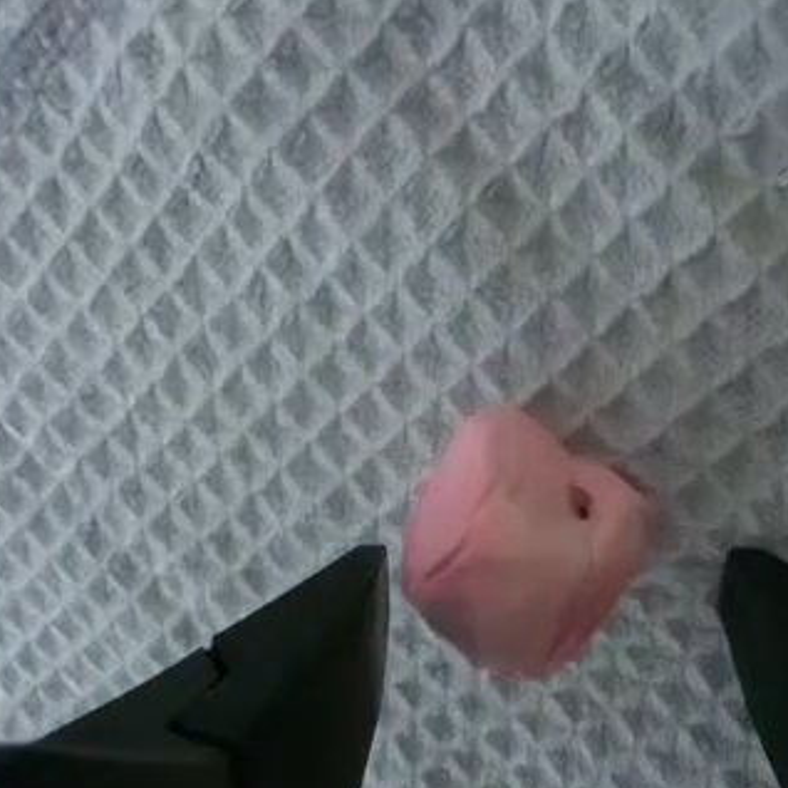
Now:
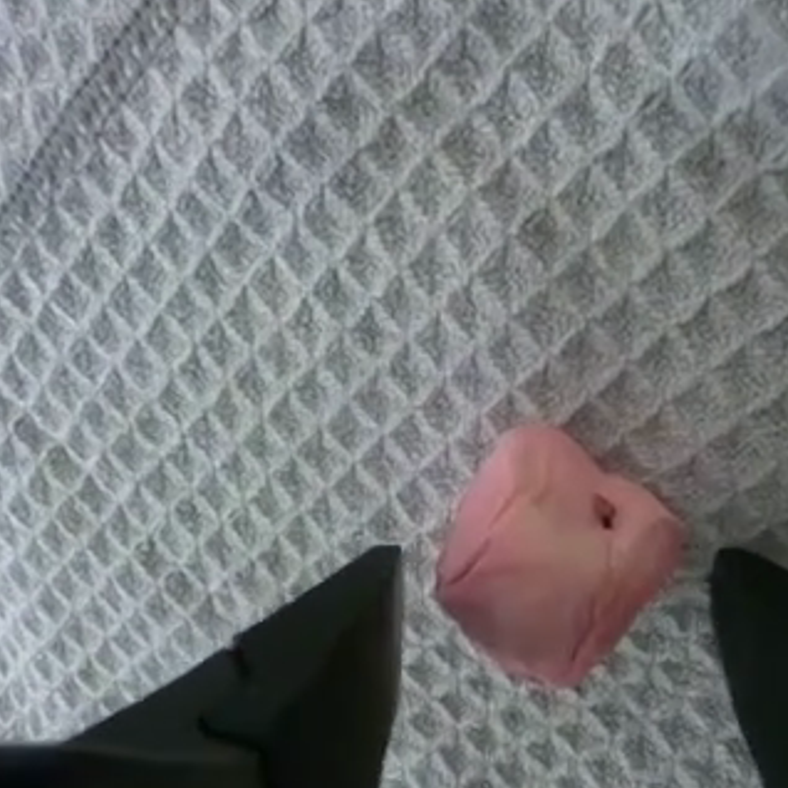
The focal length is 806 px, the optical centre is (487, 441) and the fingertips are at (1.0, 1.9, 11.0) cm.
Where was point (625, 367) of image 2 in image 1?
[588, 344]
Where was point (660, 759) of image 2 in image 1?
[622, 748]
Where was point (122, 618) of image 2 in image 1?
[63, 601]
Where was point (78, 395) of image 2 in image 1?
[15, 366]
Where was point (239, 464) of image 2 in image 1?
[188, 442]
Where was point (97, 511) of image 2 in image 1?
[37, 490]
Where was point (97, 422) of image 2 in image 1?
[37, 396]
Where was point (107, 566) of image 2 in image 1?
[47, 547]
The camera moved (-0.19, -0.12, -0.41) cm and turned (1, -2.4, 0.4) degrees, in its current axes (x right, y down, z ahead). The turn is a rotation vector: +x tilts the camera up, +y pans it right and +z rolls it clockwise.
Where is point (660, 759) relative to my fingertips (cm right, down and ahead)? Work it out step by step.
In image 1: (622, 748)
Lens distortion: small
With the camera's turn undone = (622, 748) rotated by (-1, 2.4, -0.4) degrees = (660, 766)
Parallax in y = 766 − 759 = 7 px, too small to triangulate
Depth ≈ 11.9 cm
Right of the camera = (x − centre x) × depth / focal length = (660 − 487) × 11.9 / 806 = 2.6 cm
Down from the camera = (y − centre y) × depth / focal length = (759 − 441) × 11.9 / 806 = 4.7 cm
Offset = (right, down, depth) − fingertips = (2.6, 4.7, 11.9) − (1.0, 1.9, 11.0) = (1.6, 2.8, 0.9) cm
Between the fingers? no
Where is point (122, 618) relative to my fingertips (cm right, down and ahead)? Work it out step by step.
In image 1: (63, 601)
Lens distortion: small, but the shift is too small to rely on once the turn is undone
Depth ≈ 14.2 cm
Right of the camera = (x − centre x) × depth / focal length = (122 − 487) × 14.2 / 806 = -6.4 cm
Down from the camera = (y − centre y) × depth / focal length = (618 − 441) × 14.2 / 806 = 3.1 cm
Offset = (right, down, depth) − fingertips = (-6.4, 3.1, 14.2) − (1.0, 1.9, 11.0) = (-7.4, 1.2, 3.2) cm
Between the fingers? no
